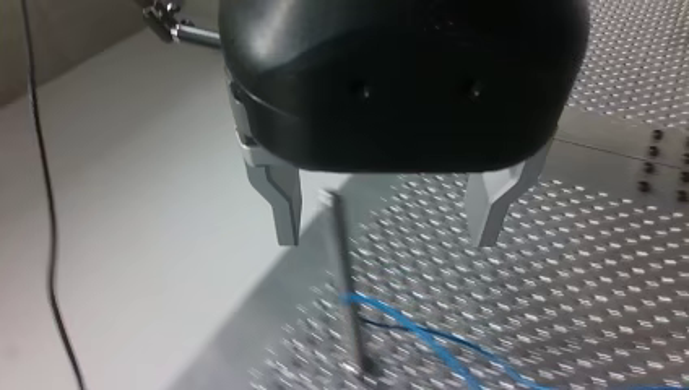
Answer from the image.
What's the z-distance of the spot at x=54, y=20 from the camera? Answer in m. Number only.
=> 2.21
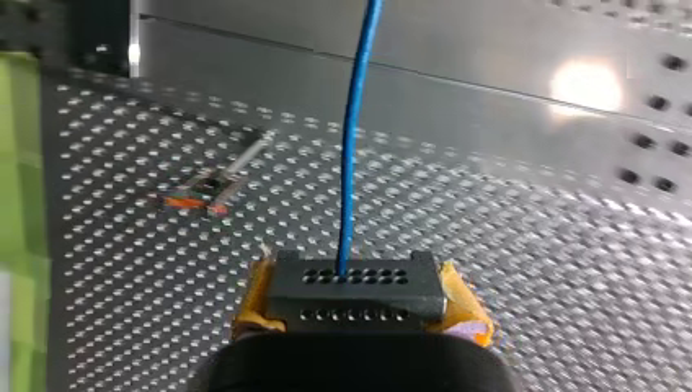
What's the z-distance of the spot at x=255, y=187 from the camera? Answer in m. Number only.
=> 0.44
